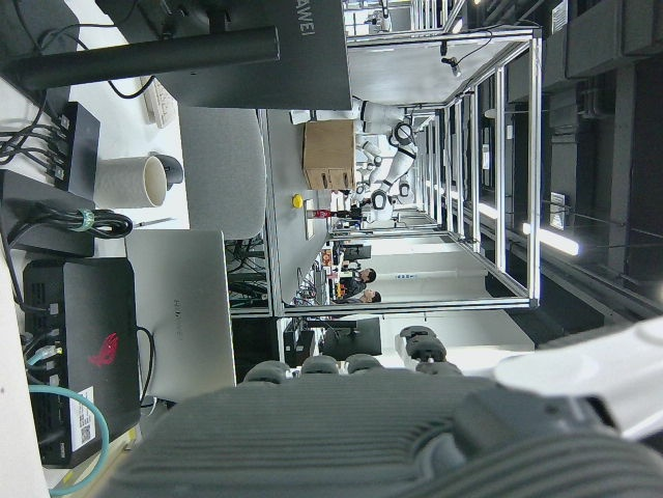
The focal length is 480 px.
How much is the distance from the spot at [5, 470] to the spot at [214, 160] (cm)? ~87.1 centimetres
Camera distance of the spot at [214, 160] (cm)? ~121.5 centimetres
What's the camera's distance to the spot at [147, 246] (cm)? ~86.9 centimetres
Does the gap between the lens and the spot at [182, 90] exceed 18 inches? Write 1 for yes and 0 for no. 1
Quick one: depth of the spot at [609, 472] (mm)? ~65 millimetres
